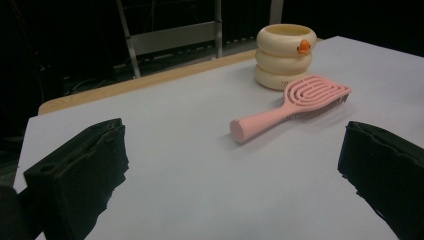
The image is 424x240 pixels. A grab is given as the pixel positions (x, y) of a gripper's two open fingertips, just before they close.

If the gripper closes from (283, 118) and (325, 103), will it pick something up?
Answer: No

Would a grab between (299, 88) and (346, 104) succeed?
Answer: No

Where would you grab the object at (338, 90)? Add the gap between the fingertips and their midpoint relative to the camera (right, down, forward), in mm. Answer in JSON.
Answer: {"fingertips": [[275, 98], [321, 125]], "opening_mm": 89, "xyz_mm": [132, -14, 339]}

